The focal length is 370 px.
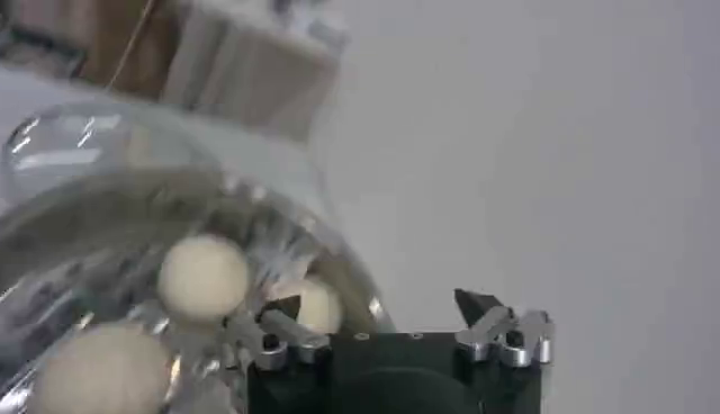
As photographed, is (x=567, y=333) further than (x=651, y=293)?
Yes

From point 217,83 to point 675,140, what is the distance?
1.425m

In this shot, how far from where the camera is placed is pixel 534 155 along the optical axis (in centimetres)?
45.6

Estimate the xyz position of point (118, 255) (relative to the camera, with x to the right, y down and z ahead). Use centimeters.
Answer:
(-21.0, 3.8, 31.3)

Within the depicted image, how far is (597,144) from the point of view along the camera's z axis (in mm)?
400

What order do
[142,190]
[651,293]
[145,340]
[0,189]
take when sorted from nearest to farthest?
[145,340], [142,190], [651,293], [0,189]

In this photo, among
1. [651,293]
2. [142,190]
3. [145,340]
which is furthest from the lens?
[651,293]

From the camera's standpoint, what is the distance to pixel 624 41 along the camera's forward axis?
391mm

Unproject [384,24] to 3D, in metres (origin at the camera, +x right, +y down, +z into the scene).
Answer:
(0.043, -0.372, 0.723)

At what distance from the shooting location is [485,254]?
0.493 m

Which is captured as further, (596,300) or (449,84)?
(449,84)

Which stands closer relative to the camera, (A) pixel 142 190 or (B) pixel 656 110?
(A) pixel 142 190

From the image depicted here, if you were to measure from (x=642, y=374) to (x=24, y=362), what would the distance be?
1.635 ft

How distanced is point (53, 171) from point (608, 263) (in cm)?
69.9

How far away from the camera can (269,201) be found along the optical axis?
362 mm

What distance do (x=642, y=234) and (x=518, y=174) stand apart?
0.153 m

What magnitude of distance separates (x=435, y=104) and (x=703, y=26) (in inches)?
12.70

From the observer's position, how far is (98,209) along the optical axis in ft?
0.949

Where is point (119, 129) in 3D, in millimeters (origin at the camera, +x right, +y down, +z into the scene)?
(-409, -138, 611)

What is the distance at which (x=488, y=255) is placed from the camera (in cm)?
48.8

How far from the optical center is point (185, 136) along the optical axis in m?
0.686

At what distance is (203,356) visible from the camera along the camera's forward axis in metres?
0.298

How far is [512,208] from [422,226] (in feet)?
0.501
